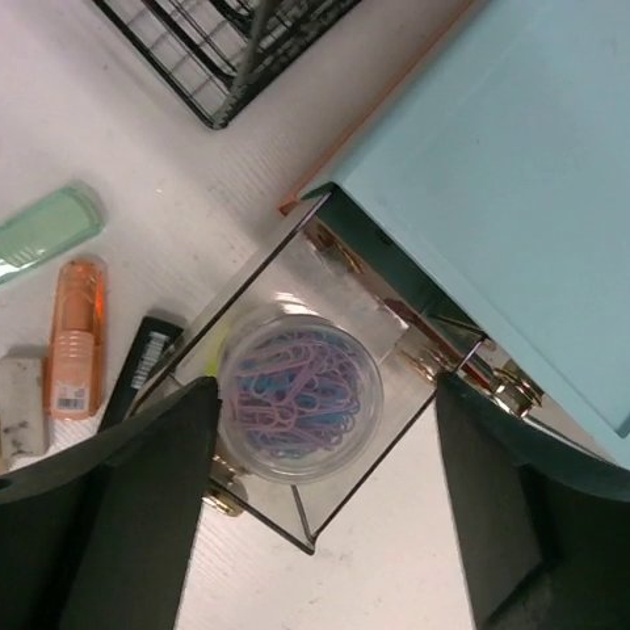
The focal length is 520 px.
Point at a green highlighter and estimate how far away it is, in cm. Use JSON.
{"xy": [63, 219], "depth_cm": 26.0}
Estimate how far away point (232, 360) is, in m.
0.177
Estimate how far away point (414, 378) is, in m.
0.336
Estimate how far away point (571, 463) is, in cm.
8.2
